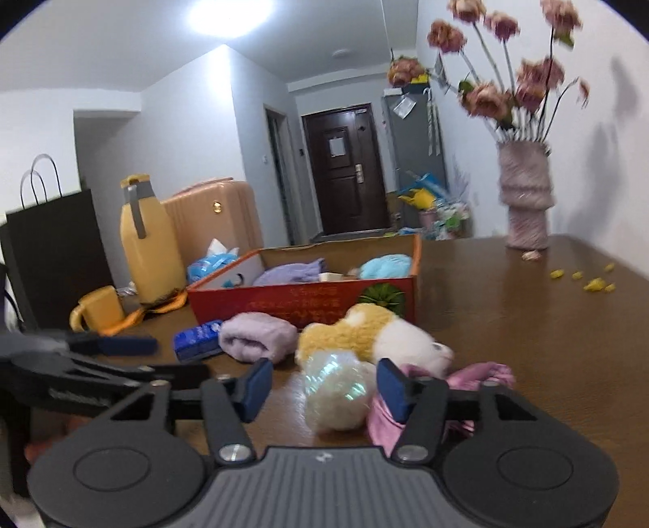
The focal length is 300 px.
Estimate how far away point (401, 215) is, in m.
3.080
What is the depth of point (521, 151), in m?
0.461
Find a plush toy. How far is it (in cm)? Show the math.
Position in the image: (370, 330)
Opposite edges: (302, 332), (440, 343)
Size in pixels = sqrt((440 - 302)^2 + (343 - 332)^2) = 138 px
Real size ≈ 12.6 cm
Distance = focal length * real size / size in pixels = 300 * 12.6 / 138 = 27.4 cm
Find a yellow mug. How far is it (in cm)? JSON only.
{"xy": [100, 308], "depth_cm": 50.0}
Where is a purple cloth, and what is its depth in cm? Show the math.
Position in the image: (289, 273)
Opposite edges: (253, 281), (325, 269)
Size in pixels = sqrt((325 - 253)^2 + (281 - 269)^2) = 73 px
Real size ≈ 13.4 cm
Distance = focal length * real size / size in pixels = 300 * 13.4 / 73 = 55.1 cm
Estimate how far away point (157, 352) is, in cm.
39.2
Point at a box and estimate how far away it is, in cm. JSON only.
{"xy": [303, 305], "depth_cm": 35.8}
